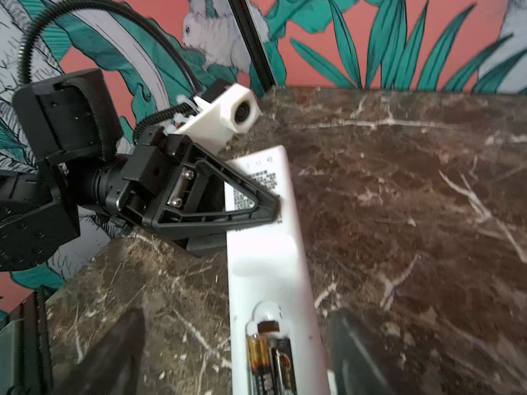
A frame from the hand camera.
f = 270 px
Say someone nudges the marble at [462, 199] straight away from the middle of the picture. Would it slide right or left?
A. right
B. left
A.
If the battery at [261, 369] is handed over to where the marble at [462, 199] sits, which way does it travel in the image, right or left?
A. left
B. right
B.
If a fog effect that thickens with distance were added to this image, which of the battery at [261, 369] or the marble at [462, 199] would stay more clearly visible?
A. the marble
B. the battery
B.
